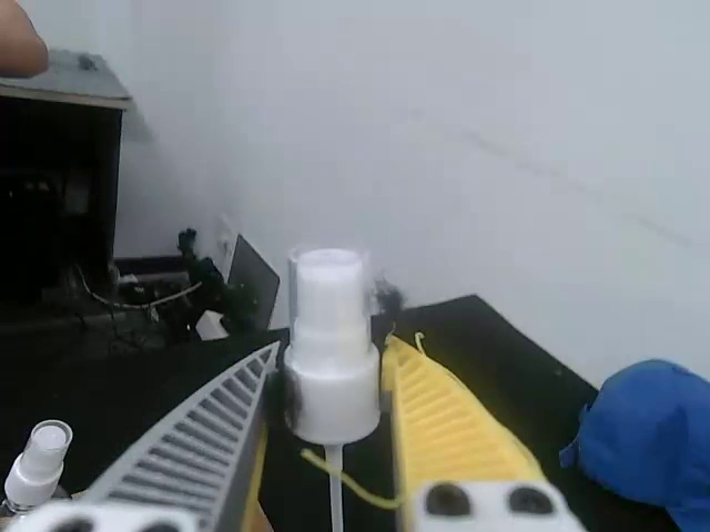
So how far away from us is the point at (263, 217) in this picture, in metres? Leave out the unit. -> 1.261
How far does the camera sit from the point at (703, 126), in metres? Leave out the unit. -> 0.569
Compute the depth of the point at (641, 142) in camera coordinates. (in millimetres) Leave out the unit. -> 617
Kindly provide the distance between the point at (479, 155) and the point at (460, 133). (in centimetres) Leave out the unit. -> 5.0
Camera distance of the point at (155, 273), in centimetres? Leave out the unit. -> 166.5
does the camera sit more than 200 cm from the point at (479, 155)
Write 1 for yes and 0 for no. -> 0
